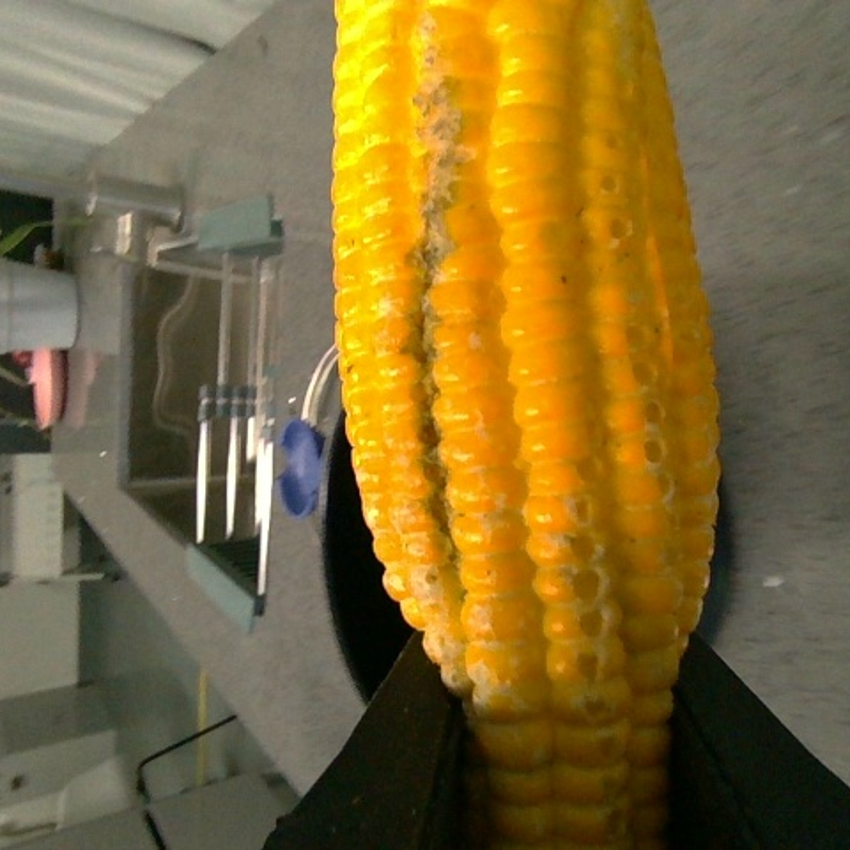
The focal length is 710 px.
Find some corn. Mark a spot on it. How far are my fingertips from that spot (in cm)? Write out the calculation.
Where the fingertips would meet: at (523, 591), depth ≈ 10.0 cm
Corn: at (525, 337), depth ≈ 6.9 cm
Ahead = object depth - fingertip depth = 6.9 - 10.0 = -3.1 cm
Right of the fingertips ≈ -0.2 cm
Down from the fingertips ≈ -3.2 cm
Distance = √(ahead² + right² + down²) = √((-3.1)² + (-0.2)² + (-3.2)²) = 4.5 cm
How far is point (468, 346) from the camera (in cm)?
7.0
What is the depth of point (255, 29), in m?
0.60
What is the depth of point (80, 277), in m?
1.34
